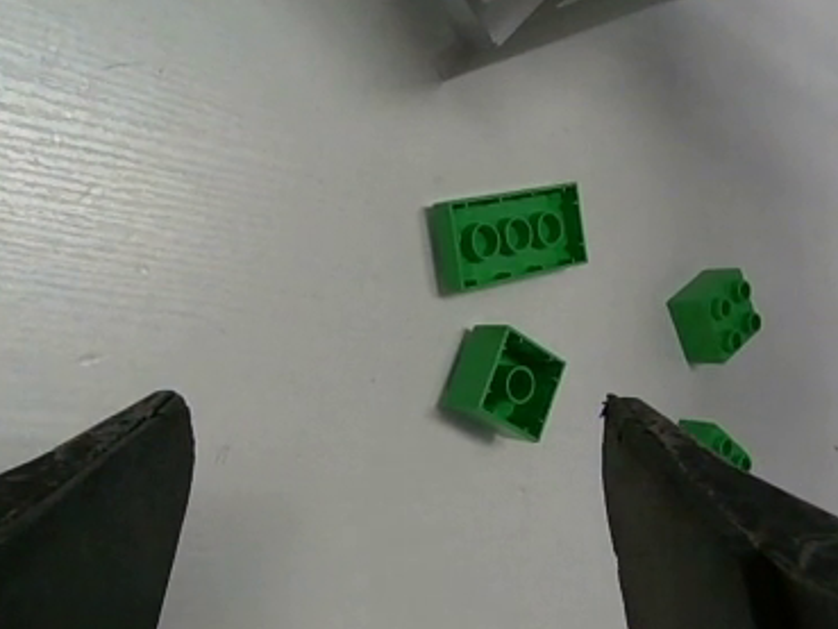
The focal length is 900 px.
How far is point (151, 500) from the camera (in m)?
0.129
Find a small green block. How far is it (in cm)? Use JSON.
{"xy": [505, 375], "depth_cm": 31.0}
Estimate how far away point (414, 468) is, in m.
0.311
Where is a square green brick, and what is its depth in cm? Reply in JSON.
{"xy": [711, 312], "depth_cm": 38.2}
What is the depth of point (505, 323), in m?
0.337
